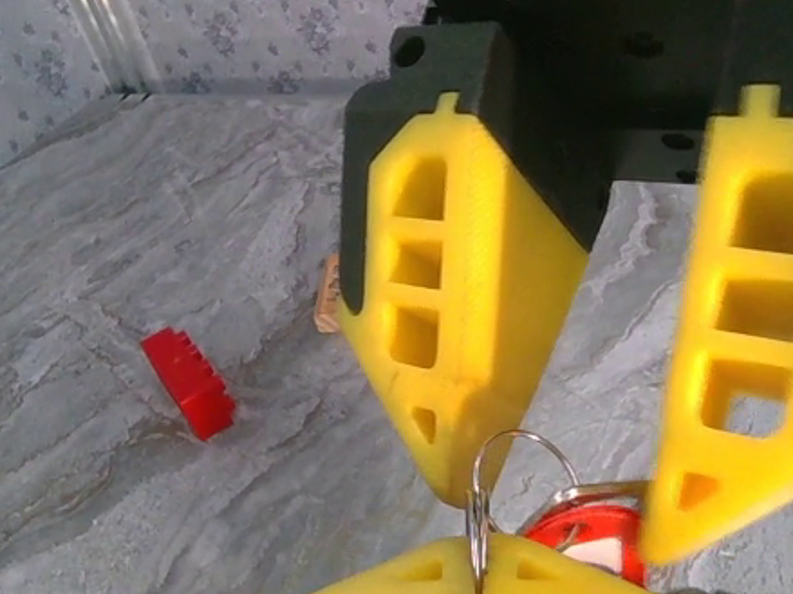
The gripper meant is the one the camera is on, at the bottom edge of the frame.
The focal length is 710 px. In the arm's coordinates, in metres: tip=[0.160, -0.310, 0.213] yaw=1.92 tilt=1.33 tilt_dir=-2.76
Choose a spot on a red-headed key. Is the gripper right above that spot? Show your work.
Red-headed key: pixel (586, 533)
Where the gripper would land: below the image
Gap right in the image: about 0.016 m
Gap up in the image: about 0.006 m
Image right, in the arm's axes = (cos(yaw), sin(yaw)) = (cos(1.92), sin(1.92)) = (-0.342, 0.940)
Image up, in the arm's axes = (-sin(yaw), cos(yaw)) = (-0.940, -0.342)
Move = gap right * image right + gap up * image up = 0.016 * (-0.342, 0.940) + 0.006 * (-0.940, -0.342) = (-0.011, 0.013) m
Goal = tip + move = (0.160, -0.310) + (-0.011, 0.013) = (0.149, -0.297) m
Distance to move = sqrt((-0.011)^2 + 0.013^2) = 0.017 m
Lined up (within 0.02 m)? 0.017 < 0.02, so yes
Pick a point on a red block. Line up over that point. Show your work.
Red block: pixel (188, 383)
Where the gripper would land: below the image
Gap right in the image: about -0.170 m
Gap up in the image: about 0.206 m
Image right, in the arm's axes = (cos(yaw), sin(yaw)) = (cos(1.92), sin(1.92)) = (-0.342, 0.940)
Image up, in the arm's axes = (-sin(yaw), cos(yaw)) = (-0.940, -0.342)
Move = gap right * image right + gap up * image up = -0.170 * (-0.342, 0.940) + 0.206 * (-0.940, -0.342) = (-0.135, -0.230) m
Goal = tip + move = (0.160, -0.310) + (-0.135, -0.230) = (0.025, -0.540) m
Distance to move = sqrt((-0.135)^2 + (-0.230)^2) = 0.267 m
Lined up already (within 0.02 m)? 0.267 >= 0.02, so no
